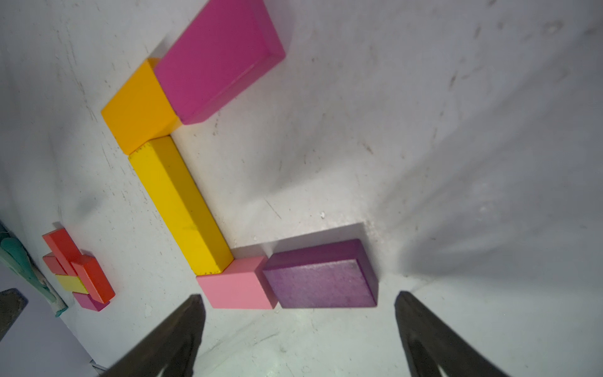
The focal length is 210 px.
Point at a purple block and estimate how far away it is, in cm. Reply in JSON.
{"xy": [319, 276], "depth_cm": 11.1}
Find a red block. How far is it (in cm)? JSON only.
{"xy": [91, 274], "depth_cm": 26.4}
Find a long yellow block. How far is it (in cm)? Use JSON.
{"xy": [155, 160], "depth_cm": 12.7}
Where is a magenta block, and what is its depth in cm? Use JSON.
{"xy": [227, 49], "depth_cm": 8.5}
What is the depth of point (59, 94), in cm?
17.0
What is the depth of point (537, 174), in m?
0.073
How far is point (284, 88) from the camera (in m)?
0.097
